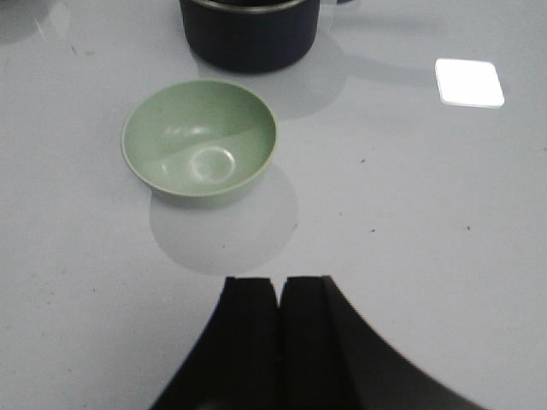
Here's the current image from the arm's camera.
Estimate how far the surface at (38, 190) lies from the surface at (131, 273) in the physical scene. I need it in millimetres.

129 mm

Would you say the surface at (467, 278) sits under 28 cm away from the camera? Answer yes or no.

No

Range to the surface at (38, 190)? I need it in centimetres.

39.6 cm

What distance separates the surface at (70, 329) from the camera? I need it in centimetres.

33.0 cm

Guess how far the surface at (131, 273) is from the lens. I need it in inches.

14.0 in

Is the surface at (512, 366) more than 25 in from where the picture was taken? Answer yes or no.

No

